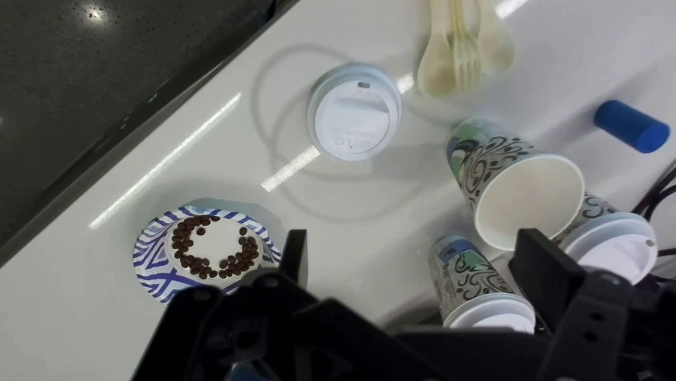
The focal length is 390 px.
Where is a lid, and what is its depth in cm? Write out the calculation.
Pixel: (355, 98)
Opposite edges: (347, 160), (361, 64)
Size in pixels = sqrt((361 - 347)**2 + (160 - 64)**2) = 97 px
True size ~ 8.7 cm
Depth = focal length * true size / size in pixels = 390 * 8.7 / 97 = 35.0 cm
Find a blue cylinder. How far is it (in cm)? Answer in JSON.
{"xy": [632, 126], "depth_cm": 35.1}
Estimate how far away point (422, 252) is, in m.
0.468
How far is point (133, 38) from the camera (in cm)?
115.1
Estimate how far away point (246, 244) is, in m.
0.428
